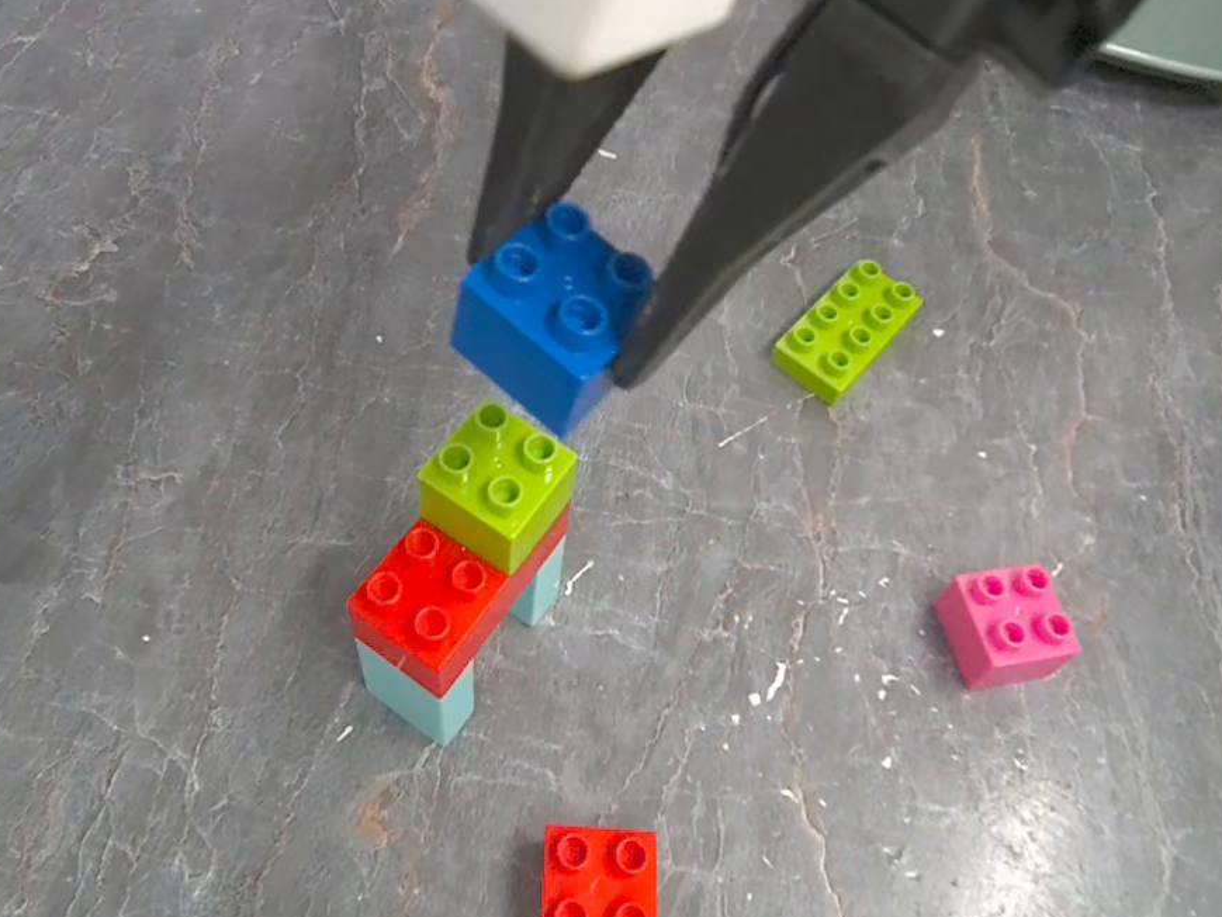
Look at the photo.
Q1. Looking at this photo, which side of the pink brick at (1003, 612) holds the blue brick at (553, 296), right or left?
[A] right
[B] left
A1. B

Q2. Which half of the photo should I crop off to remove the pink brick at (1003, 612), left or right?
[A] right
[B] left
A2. A

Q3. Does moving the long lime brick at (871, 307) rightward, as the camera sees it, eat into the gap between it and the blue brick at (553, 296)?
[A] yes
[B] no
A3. B

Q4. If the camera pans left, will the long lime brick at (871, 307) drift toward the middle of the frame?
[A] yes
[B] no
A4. B

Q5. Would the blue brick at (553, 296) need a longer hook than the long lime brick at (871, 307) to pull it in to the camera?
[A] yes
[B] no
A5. B

